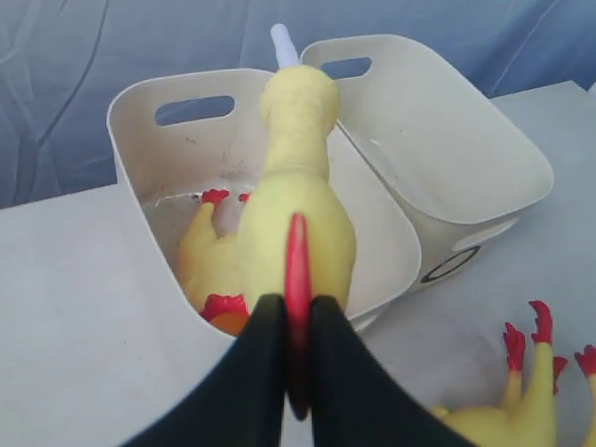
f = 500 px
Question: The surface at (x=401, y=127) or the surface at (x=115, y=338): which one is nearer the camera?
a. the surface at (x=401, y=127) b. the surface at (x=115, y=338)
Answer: b

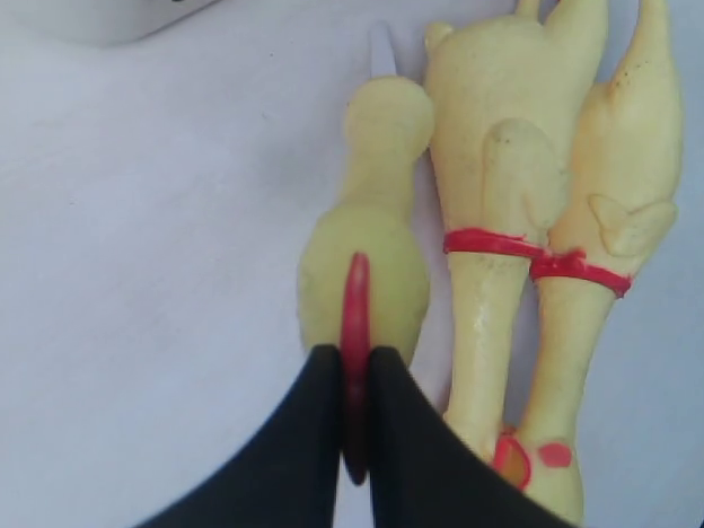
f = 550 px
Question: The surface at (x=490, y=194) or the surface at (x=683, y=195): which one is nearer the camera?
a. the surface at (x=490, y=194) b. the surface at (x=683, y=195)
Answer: a

